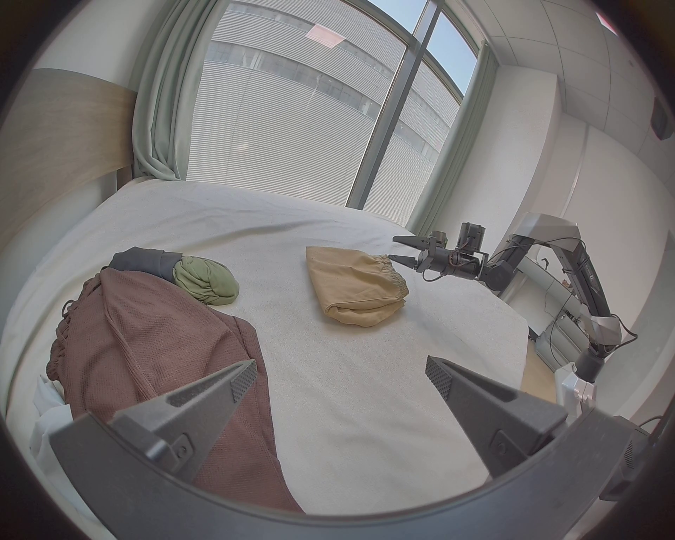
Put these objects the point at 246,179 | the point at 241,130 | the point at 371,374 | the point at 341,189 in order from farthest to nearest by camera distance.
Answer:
the point at 341,189
the point at 246,179
the point at 241,130
the point at 371,374

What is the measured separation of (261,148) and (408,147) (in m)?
1.24

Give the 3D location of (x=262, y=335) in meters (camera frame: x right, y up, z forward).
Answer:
(-0.122, -0.107, 0.271)

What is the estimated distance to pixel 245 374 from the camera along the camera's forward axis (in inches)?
3.06

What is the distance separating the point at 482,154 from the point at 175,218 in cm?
257.2

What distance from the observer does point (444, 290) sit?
0.67 m

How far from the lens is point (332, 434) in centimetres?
18.1

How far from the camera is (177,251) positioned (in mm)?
331

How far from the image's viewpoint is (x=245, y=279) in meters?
0.36

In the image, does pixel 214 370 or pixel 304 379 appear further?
pixel 304 379

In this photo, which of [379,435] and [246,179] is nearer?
[379,435]

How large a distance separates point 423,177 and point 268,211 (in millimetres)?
1636

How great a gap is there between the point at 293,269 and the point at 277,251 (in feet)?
0.28

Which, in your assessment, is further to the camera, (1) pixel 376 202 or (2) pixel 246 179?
(1) pixel 376 202

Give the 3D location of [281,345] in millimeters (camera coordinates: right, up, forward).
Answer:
(-89, -121, 270)

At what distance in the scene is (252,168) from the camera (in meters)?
1.05

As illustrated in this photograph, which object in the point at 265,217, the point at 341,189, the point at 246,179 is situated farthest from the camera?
the point at 341,189

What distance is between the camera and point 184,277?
0.25 m

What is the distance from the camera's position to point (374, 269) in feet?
1.60

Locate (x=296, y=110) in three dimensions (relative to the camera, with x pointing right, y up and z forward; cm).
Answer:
(-27.1, 105.7, 94.8)

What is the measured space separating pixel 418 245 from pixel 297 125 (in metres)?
1.21

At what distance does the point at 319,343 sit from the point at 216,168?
1238 millimetres

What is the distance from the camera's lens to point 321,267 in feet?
1.40
